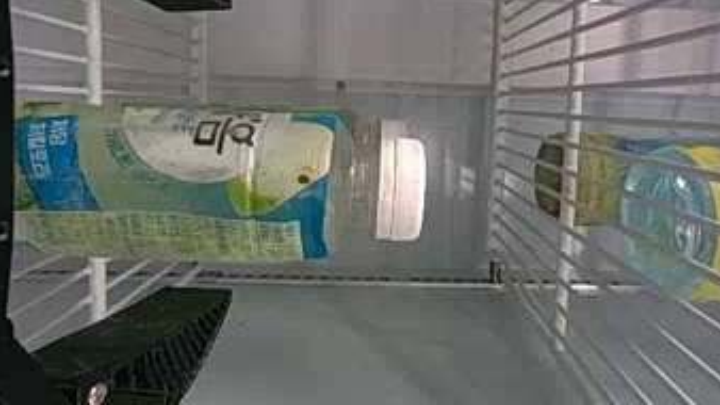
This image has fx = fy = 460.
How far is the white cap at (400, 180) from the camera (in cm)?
17.8
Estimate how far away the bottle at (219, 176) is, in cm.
16.8
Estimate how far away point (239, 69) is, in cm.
43.3
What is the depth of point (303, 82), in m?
0.44
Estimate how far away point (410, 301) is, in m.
0.40
